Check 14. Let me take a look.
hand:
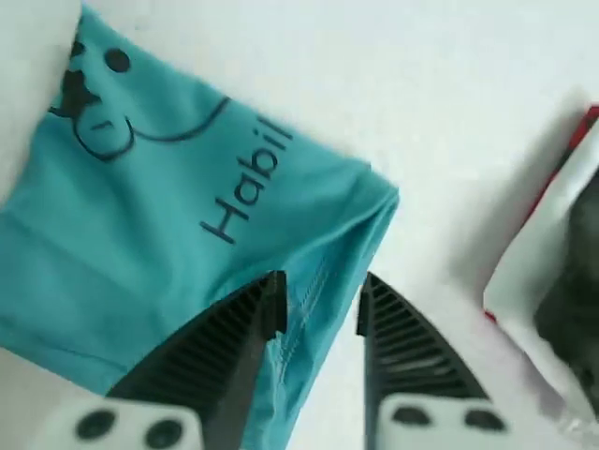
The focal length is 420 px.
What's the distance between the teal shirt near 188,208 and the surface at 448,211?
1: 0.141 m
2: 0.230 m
1
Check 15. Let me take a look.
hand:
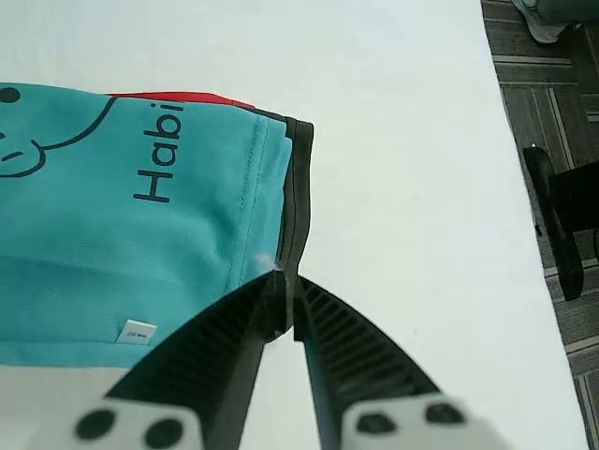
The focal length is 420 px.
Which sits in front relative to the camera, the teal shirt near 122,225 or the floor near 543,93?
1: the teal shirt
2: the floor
1
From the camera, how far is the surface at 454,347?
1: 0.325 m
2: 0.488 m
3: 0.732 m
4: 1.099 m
1
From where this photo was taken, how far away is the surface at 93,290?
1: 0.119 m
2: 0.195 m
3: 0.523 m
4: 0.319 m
2
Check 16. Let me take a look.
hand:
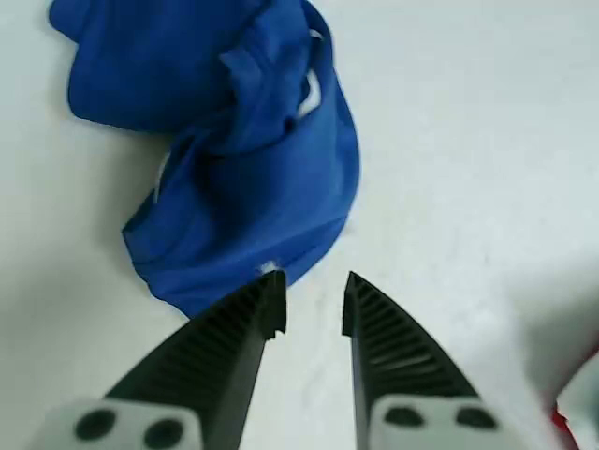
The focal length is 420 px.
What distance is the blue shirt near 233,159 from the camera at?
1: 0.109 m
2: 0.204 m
2
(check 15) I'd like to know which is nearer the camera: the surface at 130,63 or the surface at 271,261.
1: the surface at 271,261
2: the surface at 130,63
1
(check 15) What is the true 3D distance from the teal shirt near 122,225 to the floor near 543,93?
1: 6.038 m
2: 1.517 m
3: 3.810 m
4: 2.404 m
2
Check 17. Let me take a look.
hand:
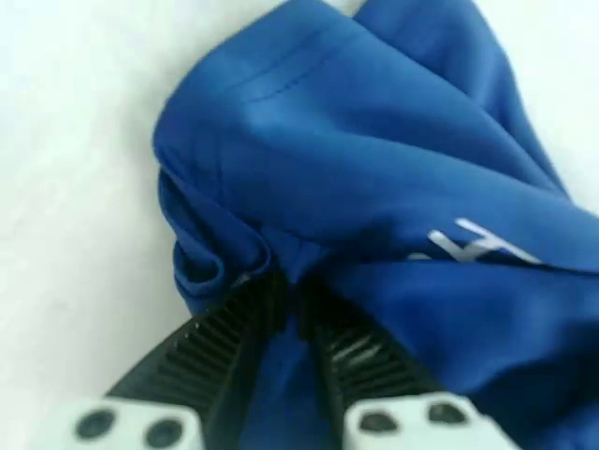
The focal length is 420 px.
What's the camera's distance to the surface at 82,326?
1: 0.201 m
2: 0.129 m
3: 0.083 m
2
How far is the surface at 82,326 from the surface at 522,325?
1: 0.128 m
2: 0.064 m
1
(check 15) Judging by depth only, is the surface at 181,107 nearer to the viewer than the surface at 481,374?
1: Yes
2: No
1
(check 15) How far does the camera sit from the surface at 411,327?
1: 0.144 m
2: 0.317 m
2
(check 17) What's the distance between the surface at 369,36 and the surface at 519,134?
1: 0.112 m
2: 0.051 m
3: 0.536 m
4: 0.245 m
2
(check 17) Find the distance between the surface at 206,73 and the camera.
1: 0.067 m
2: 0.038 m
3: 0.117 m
3
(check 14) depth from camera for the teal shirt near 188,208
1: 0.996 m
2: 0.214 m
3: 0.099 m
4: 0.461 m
2
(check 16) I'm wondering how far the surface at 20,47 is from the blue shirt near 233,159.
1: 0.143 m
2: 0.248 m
1
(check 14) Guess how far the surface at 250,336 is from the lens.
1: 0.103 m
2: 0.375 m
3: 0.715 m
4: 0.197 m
1
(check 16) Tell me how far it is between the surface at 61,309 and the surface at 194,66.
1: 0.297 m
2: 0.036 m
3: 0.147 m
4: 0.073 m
3
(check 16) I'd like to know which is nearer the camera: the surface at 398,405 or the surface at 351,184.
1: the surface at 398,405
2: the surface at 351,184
1
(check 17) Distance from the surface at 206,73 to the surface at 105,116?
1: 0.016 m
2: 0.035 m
2
